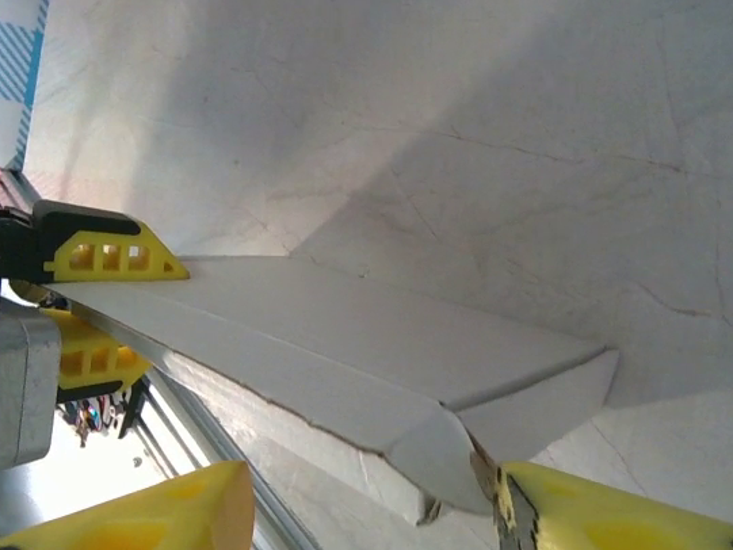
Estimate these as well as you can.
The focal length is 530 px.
**Question:** What is the distance between the camera and the point at x=656, y=241, in millimeters? Number only.
**Answer:** 204

**Question:** please estimate depth for the point at x=636, y=225
In millimeters, please. Number only.
**Answer:** 208

**Question:** what's the real distance the point at x=636, y=225 to the point at x=137, y=29
In millimeters, please. Number only.
**Answer:** 426

**Question:** how far away is the point at x=132, y=331 from the camera in this shot
In millimeters, please. Number only.
**Answer:** 159

**Question:** Which of these is closer to the viewer: the point at x=273, y=26 or the point at x=202, y=195?
**Answer:** point at x=273, y=26

**Question:** Does the point at x=656, y=33 appear deeper in the image than the point at x=137, y=29?
**Answer:** No.

